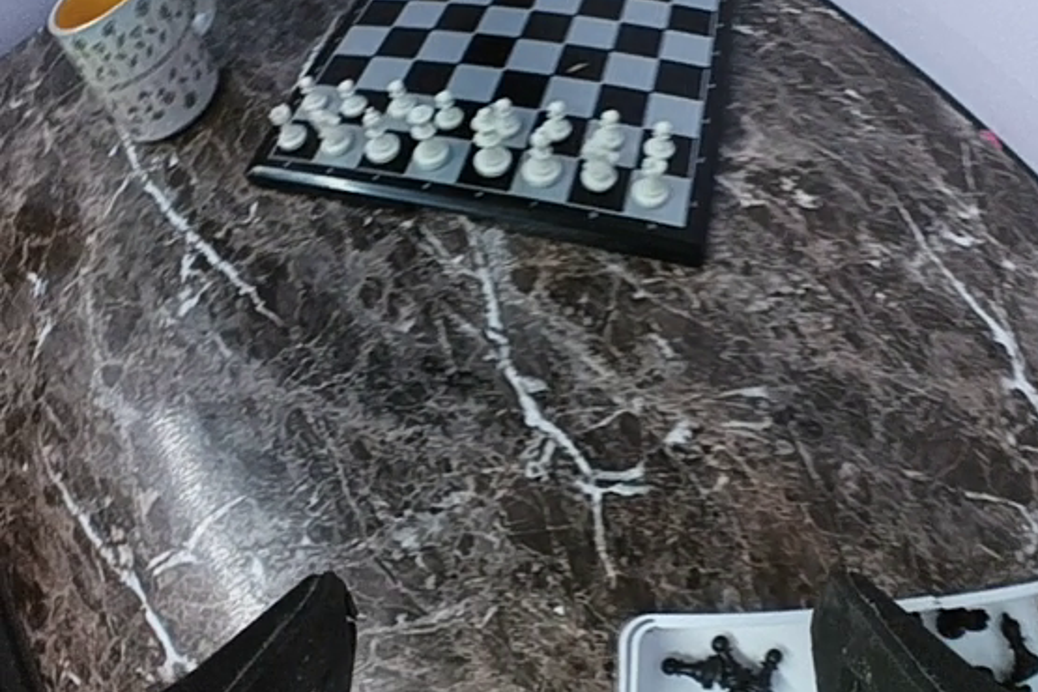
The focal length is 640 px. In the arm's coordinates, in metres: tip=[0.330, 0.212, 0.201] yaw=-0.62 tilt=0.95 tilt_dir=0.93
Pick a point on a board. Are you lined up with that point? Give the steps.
Board: at (533, 19)
Going straight down, the gripper lands at: (572, 614)
Gap right in the picture: about -0.029 m
Gap up in the picture: about 0.365 m
Picture right, in the arm's axes = (cos(yaw), sin(yaw)) = (cos(-0.62), sin(-0.62)) = (0.814, -0.581)
Picture up, in the arm's axes = (-sin(yaw), cos(yaw)) = (0.581, 0.814)
Move = gap right * picture right + gap up * picture up = -0.029 * (0.814, -0.581) + 0.365 * (0.581, 0.814) = (0.188, 0.314) m
Target = tip + move = (0.330, 0.212) + (0.188, 0.314) = (0.518, 0.526) m
Distance to move = sqrt(0.188^2 + 0.314^2) = 0.366 m
Lined up (within 0.02 m)? 0.366 >= 0.02, so no
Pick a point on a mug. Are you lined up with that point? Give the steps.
Mug: at (131, 23)
Going straight down, the gripper lands at: (572, 614)
Gap right in the picture: about -0.278 m
Gap up in the picture: about 0.295 m
Picture right, in the arm's axes = (cos(yaw), sin(yaw)) = (cos(-0.62), sin(-0.62)) = (0.814, -0.581)
Picture up, in the arm's axes = (-sin(yaw), cos(yaw)) = (0.581, 0.814)
Move = gap right * picture right + gap up * picture up = -0.278 * (0.814, -0.581) + 0.295 * (0.581, 0.814) = (-0.055, 0.402) m
Target = tip + move = (0.330, 0.212) + (-0.055, 0.402) = (0.275, 0.614) m
Distance to move = sqrt((-0.055)^2 + 0.402^2) = 0.406 m
Lined up (within 0.02 m)? 0.406 >= 0.02, so no
